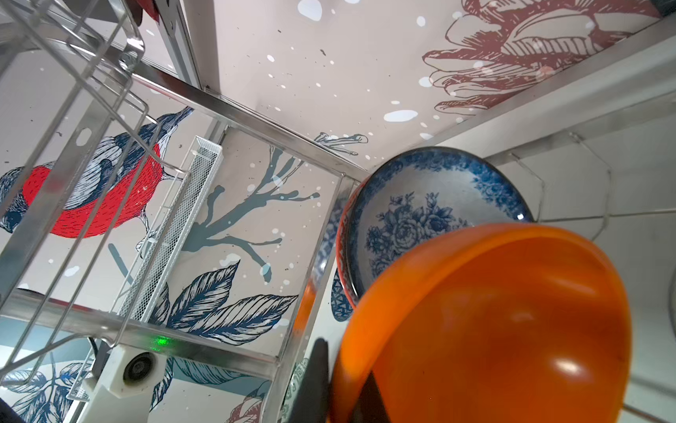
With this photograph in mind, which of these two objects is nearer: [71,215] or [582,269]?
[582,269]

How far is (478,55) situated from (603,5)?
0.334ft

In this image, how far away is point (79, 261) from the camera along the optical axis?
1.740ft

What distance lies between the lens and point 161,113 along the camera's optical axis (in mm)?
587

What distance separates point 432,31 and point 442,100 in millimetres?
105

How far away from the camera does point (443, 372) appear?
126 millimetres

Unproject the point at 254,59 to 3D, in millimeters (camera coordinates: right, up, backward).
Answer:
(-144, 245, -446)

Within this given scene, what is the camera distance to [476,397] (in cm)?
12.5

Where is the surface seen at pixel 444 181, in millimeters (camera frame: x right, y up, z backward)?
(75, 20, -187)

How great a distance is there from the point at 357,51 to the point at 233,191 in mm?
420

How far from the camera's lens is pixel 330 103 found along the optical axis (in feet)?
1.601

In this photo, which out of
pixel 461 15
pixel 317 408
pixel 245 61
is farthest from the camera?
pixel 245 61

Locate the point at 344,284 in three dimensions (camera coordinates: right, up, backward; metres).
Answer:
(0.004, -0.042, -0.167)

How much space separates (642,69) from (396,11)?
8.42 inches

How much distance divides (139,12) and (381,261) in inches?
8.95

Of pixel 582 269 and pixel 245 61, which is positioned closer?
pixel 582 269

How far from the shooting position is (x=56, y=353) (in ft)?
1.680

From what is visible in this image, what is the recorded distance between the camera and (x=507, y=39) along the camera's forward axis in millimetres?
265

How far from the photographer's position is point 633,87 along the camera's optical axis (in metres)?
0.185

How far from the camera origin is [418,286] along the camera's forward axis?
0.066 meters

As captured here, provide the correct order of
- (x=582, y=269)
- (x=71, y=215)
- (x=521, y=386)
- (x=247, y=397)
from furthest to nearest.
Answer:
1. (x=247, y=397)
2. (x=71, y=215)
3. (x=521, y=386)
4. (x=582, y=269)

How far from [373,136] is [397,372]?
0.470 meters

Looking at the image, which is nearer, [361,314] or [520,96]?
[361,314]
